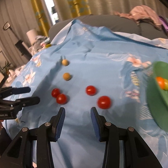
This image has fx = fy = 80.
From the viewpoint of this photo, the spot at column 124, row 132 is 2.6 inches away.
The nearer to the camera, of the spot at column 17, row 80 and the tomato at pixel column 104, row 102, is the tomato at pixel column 104, row 102.
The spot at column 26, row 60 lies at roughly 55.8 inches from the camera.
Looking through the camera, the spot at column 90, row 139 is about 5.0 inches away.
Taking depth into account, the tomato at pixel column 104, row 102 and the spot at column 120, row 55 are 8.2 inches apart.
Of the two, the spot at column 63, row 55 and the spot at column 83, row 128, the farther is the spot at column 63, row 55.
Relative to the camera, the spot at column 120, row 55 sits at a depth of 10.6 inches.
